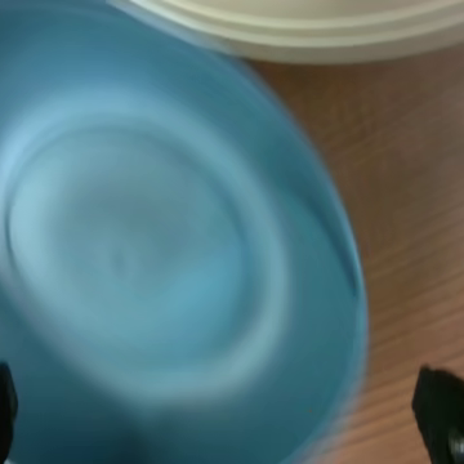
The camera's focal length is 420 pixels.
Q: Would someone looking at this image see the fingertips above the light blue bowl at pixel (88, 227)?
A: no
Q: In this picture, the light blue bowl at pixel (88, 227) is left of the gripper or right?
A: left
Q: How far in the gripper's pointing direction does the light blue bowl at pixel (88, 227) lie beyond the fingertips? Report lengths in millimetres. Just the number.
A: 97
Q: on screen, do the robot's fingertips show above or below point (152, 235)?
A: below
